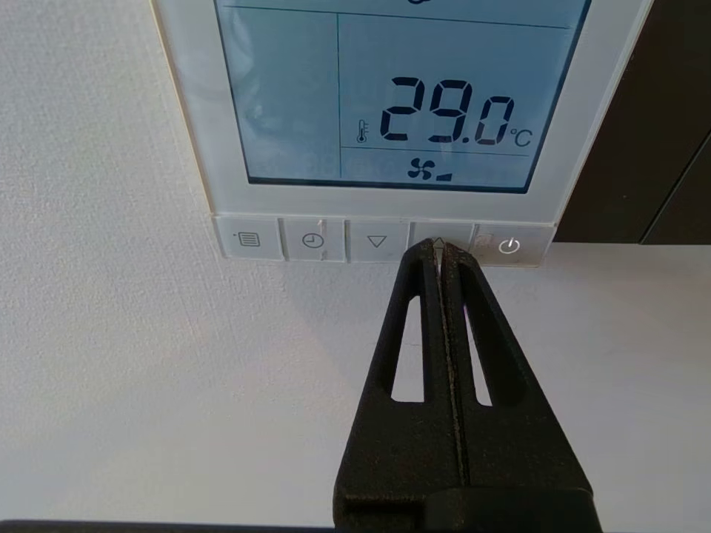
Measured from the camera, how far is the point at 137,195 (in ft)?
0.433

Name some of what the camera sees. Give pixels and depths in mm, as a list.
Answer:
- up-arrow button (440, 230): 112 mm
- power button (509, 246): 117 mm

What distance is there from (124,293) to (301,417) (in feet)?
0.302

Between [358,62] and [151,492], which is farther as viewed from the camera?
[151,492]

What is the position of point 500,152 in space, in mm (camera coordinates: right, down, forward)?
(31, -24, 100)

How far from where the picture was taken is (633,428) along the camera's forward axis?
22.5 centimetres

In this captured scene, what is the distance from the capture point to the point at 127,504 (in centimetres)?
26.0

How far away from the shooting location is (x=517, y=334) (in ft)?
0.555

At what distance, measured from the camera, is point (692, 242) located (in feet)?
0.420

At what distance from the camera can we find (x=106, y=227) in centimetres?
13.9

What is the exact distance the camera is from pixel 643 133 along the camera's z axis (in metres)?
0.102

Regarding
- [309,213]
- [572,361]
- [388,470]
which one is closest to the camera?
[388,470]

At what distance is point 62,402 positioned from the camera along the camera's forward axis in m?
0.196

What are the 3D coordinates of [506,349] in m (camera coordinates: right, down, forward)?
(0.031, 0.017, 0.095)

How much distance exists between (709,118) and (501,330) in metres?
0.066

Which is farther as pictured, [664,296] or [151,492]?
[151,492]

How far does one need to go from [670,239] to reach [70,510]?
0.313m

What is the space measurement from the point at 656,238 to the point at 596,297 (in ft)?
0.113
